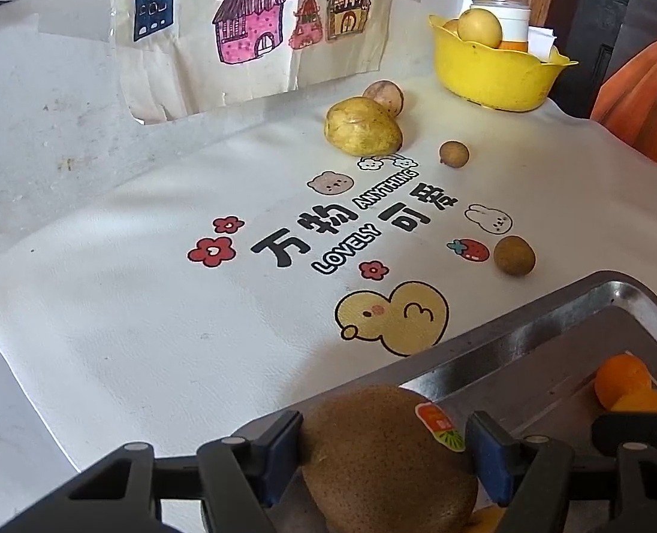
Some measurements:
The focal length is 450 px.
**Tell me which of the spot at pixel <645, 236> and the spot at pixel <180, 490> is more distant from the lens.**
the spot at pixel <645, 236>

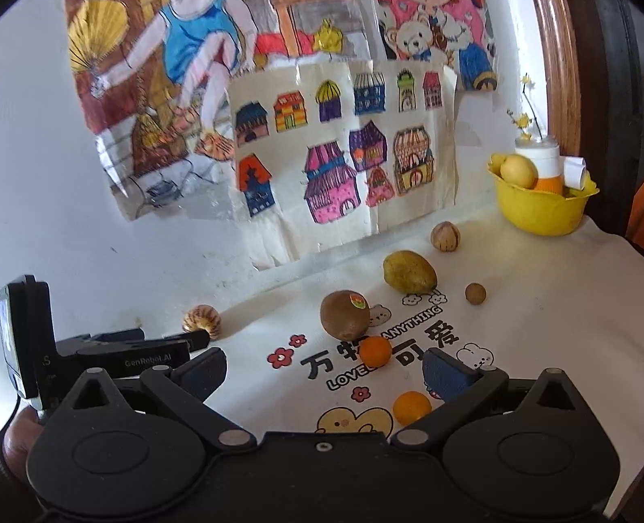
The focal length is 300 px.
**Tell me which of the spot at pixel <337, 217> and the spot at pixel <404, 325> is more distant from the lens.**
the spot at pixel <337, 217>

